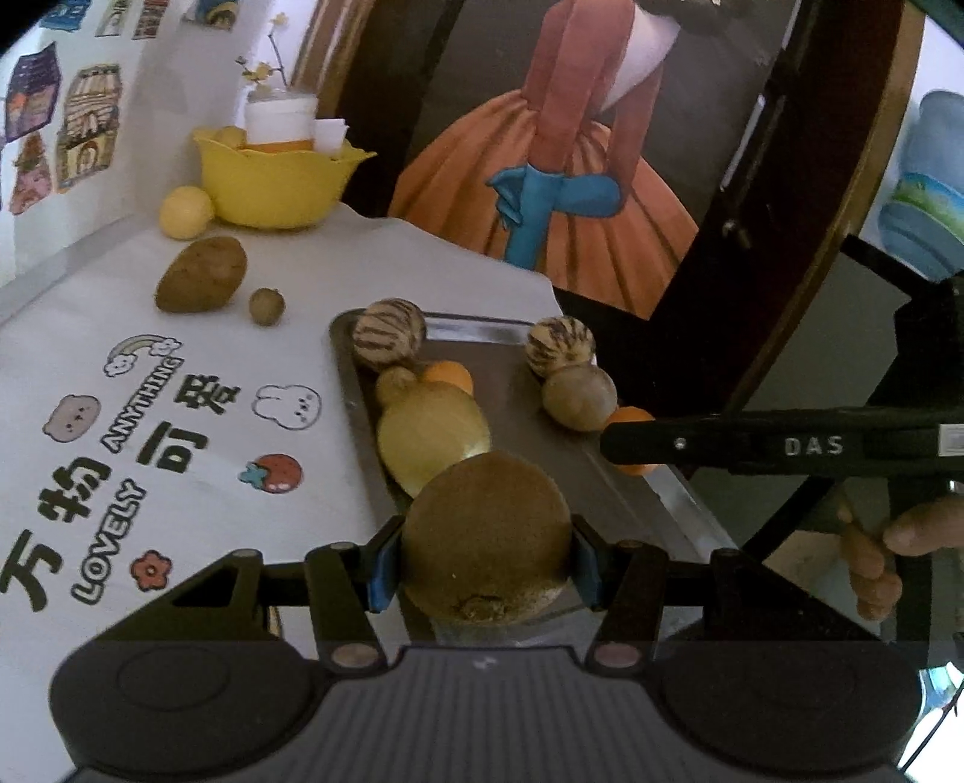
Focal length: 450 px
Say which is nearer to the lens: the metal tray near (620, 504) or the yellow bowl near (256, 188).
The metal tray is closer to the camera.
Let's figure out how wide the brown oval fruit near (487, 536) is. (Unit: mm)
Close to 49 mm.
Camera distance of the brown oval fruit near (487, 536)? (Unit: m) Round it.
About 0.12 m from the camera.
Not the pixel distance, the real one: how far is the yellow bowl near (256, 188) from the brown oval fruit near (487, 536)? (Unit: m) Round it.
Just about 0.43 m.
